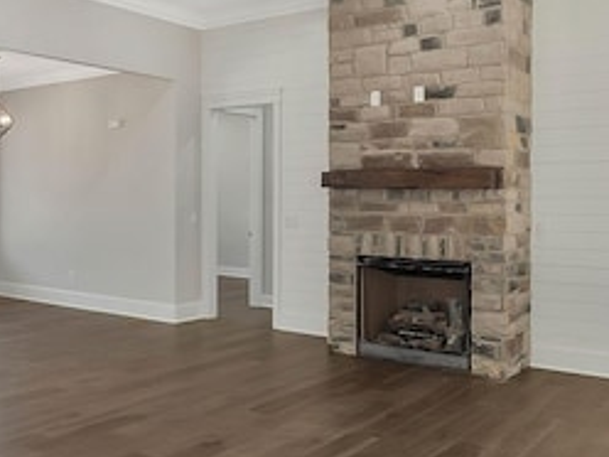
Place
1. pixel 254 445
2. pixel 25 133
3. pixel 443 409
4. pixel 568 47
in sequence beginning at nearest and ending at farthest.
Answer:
pixel 254 445
pixel 443 409
pixel 568 47
pixel 25 133

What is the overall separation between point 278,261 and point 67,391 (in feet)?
9.08

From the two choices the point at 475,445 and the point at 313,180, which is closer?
the point at 475,445

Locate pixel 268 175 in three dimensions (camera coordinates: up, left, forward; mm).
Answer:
(698, 495, 9447)

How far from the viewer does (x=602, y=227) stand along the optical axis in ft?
18.7

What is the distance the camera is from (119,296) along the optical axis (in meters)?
8.30

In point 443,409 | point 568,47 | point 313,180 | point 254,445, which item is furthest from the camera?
point 313,180

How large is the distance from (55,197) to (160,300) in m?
2.20

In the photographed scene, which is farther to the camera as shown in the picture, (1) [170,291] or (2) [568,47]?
(1) [170,291]

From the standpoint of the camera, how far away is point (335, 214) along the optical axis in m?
6.35

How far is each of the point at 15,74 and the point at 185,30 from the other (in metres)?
2.91

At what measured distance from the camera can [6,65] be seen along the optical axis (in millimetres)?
8549

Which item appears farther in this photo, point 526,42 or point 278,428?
point 526,42

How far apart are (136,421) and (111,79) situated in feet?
16.3

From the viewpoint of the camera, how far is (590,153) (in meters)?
5.71

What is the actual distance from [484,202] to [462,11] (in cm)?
144

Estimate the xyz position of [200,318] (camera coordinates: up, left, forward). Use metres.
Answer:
(-0.94, 1.16, 7.97)

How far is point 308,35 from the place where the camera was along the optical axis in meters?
6.98

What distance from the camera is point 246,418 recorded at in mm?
4553

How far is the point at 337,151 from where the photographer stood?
630cm

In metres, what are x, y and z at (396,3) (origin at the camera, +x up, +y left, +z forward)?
(1.81, -0.71, 5.89)

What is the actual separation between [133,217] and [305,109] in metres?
2.43

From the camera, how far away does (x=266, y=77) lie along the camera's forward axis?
23.8 feet
